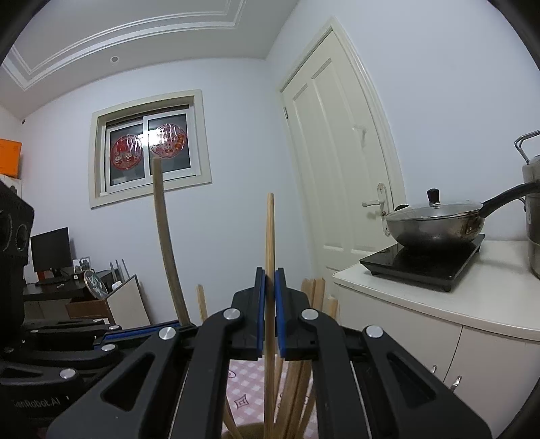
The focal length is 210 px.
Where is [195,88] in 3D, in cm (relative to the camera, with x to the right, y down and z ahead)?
(-62.2, -111.1, 143.9)

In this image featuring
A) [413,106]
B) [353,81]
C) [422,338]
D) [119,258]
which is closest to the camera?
[422,338]

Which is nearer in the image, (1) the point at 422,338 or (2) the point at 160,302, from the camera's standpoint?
(1) the point at 422,338

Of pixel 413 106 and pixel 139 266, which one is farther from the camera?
pixel 139 266

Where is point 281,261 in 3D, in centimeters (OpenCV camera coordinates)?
(9.8, 32.2, 161.0)

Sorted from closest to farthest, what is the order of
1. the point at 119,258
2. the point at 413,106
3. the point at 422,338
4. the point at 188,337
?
the point at 188,337, the point at 422,338, the point at 413,106, the point at 119,258

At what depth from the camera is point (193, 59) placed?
1421 mm

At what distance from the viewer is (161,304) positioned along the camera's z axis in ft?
4.320

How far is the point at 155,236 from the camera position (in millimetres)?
1338

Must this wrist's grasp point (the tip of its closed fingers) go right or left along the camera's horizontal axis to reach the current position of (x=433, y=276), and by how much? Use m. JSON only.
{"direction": "right", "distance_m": 0.317}

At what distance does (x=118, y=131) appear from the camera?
4.302 feet

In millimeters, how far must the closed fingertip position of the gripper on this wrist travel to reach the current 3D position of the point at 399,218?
451

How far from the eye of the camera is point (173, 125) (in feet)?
4.787

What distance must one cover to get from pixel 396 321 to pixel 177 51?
2254mm

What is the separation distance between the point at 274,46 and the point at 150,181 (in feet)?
5.360

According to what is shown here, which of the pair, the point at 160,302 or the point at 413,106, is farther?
the point at 160,302

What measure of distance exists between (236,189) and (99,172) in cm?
116.9

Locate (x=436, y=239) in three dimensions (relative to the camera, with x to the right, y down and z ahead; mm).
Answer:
(378, 43, 358)

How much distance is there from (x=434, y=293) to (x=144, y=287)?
5.325ft

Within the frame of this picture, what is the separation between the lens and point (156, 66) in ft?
4.352

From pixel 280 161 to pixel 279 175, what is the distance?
11.8 centimetres

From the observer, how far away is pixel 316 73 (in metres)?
1.086

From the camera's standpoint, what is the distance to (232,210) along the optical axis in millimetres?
1512

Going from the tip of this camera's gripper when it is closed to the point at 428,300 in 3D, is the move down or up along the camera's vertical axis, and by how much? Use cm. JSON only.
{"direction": "down", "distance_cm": 11.3}

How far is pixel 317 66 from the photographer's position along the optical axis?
1057 millimetres

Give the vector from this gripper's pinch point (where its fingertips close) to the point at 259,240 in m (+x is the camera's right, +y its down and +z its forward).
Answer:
(-0.074, 0.114, 1.434)

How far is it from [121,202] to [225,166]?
0.854 metres
